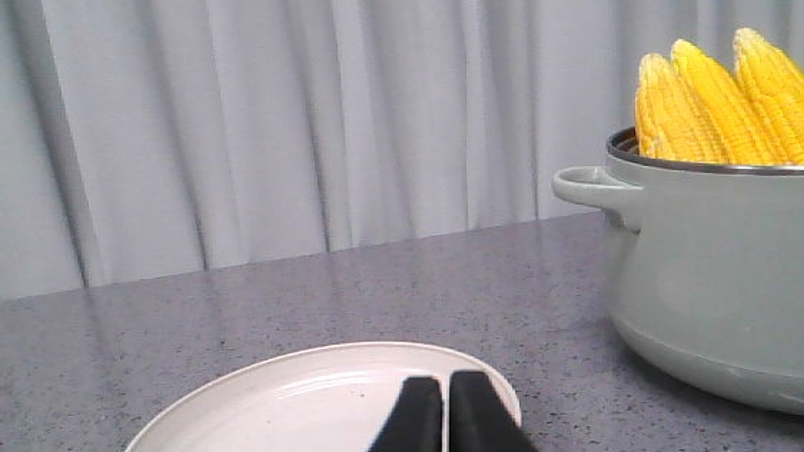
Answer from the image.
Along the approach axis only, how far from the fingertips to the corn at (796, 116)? 35.4 centimetres
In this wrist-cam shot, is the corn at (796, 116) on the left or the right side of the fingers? right
